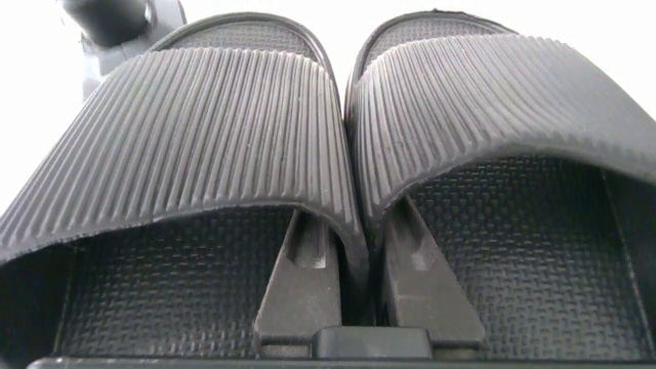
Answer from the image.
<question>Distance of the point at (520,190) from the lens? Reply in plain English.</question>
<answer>In this image, the depth of the point at (520,190) is roughly 12.6 centimetres.</answer>
